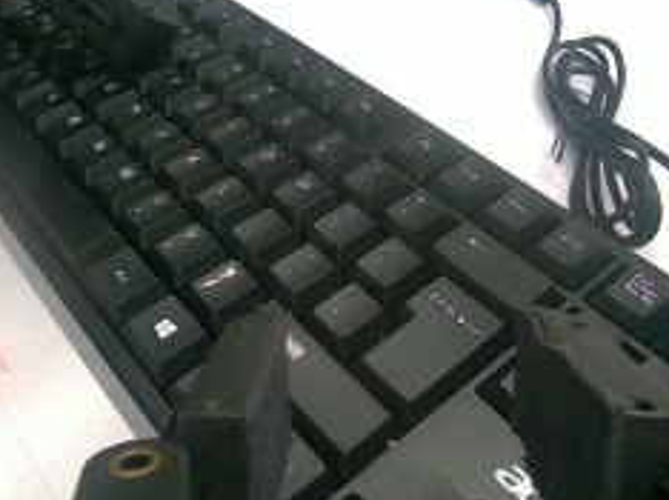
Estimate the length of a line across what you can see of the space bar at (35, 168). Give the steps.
Actual span ≈ 1.6 cm
Edges: (11, 190), (50, 157)
Span in pixels = √((50 − 11)² + (190 − 157)²) = 51 px
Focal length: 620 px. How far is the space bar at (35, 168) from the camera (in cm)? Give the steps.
Distance from the camera = focal length × actual span / span in pixels = 620 × 1.6 / 51 = 19.5 cm
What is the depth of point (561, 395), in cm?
8.6
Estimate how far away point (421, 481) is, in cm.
13.5
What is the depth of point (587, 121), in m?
0.218
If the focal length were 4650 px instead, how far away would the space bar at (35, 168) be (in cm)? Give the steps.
Distance from the camera = focal length × actual span / span in pixels = 4650 × 1.6 / 51 = 145.9 cm
